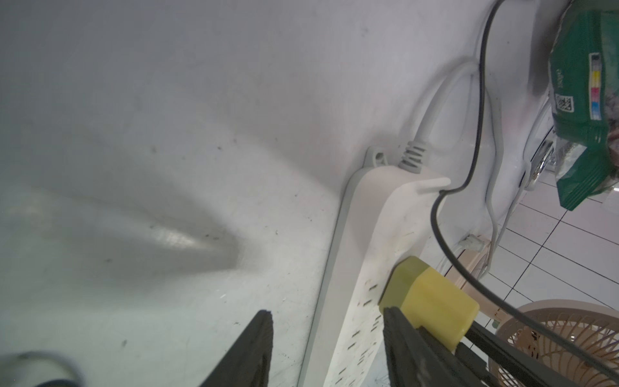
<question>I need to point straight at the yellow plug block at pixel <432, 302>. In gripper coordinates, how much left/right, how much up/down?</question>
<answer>right by 7.2 cm, down by 3.0 cm</answer>
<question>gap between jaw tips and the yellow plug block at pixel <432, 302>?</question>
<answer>approximately 8.4 cm</answer>
